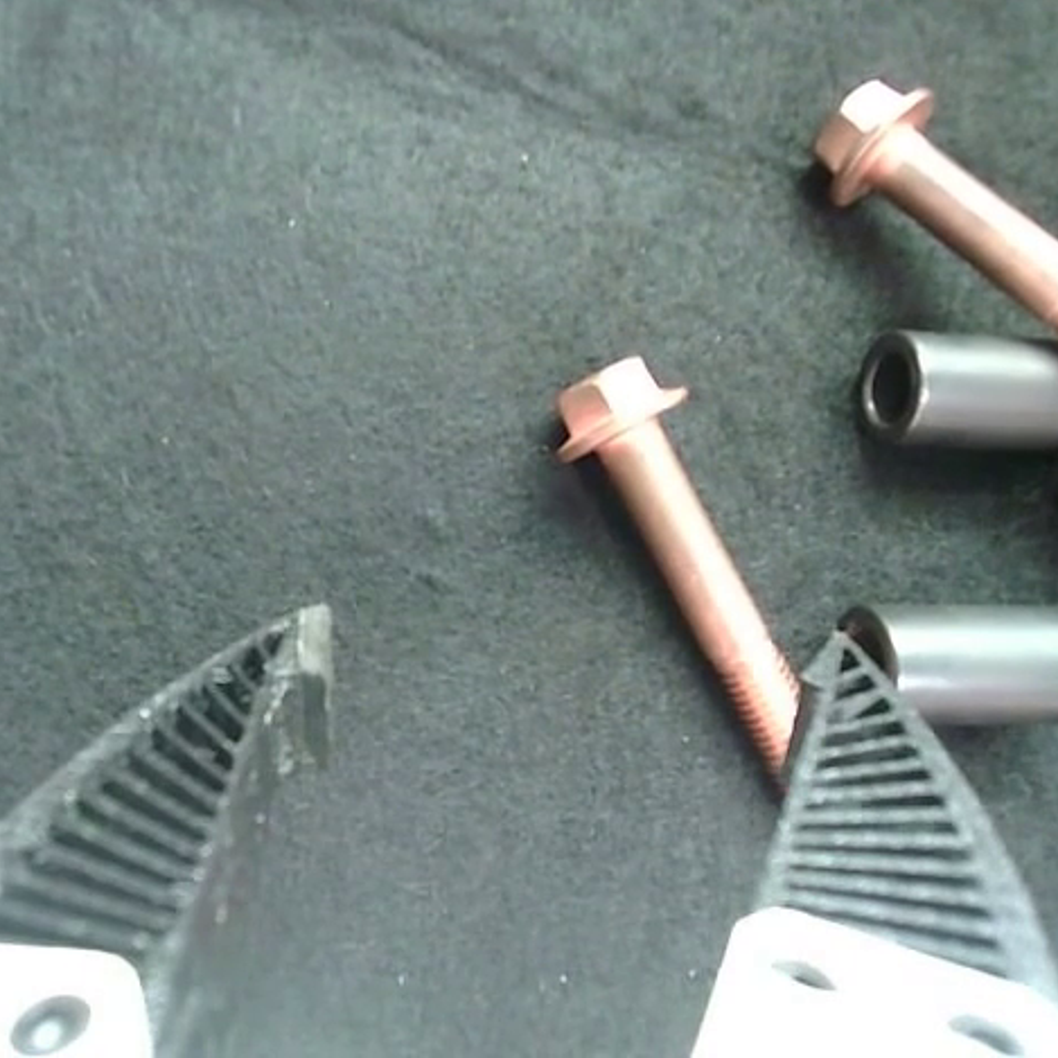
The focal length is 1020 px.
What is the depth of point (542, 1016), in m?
0.146
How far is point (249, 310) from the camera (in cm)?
16.1
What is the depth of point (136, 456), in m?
0.155
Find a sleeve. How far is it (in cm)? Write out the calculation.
Pixel: (993, 659)
Endpoints: (979, 605), (979, 725)
Size in pixels = 725 - 605 = 120 px
Actual size ~ 1.7 cm
Depth = focal length * actual size / size in pixels = 1020 * 1.7 / 120 = 14.4 cm
